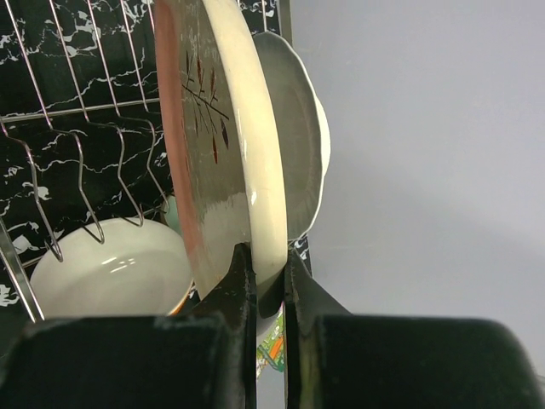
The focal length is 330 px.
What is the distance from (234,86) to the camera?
0.102 metres

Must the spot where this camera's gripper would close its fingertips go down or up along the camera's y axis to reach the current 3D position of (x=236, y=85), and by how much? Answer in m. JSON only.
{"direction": "up", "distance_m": 0.057}

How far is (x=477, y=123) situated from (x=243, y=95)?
0.447 m

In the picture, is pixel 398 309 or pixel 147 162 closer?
pixel 147 162

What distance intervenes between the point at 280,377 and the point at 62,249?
20.52 inches

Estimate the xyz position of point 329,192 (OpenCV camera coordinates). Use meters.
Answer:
(0.102, -0.029, 0.630)

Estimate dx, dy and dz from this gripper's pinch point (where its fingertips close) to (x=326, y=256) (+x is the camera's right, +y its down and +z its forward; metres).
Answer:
(0.110, 0.084, 0.563)

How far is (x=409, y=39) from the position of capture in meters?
0.443

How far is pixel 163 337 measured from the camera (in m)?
0.034

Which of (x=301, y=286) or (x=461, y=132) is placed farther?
(x=461, y=132)

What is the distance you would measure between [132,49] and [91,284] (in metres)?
0.230

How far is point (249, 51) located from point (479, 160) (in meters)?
0.461

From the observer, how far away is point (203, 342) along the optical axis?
4.2 cm

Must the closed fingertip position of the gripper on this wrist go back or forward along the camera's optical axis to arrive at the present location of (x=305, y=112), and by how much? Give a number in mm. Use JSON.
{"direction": "forward", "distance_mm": 143}

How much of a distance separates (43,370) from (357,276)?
69.7cm

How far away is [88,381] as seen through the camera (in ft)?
0.099

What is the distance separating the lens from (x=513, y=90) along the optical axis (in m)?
0.405

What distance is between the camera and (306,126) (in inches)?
11.62

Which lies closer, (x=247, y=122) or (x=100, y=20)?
(x=247, y=122)

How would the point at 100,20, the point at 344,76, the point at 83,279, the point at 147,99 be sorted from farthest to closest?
the point at 344,76
the point at 147,99
the point at 100,20
the point at 83,279

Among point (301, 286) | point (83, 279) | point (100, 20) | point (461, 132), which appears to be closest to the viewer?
point (301, 286)

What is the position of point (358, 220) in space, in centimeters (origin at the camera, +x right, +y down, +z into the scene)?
(15.5, 2.3, 62.3)

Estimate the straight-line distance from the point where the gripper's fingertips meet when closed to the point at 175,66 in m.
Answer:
0.132

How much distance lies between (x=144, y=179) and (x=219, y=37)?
0.291 meters

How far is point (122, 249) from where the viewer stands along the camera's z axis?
0.286 metres

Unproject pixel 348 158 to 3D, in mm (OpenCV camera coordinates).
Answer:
(125, -85, 575)

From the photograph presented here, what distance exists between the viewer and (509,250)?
494 millimetres
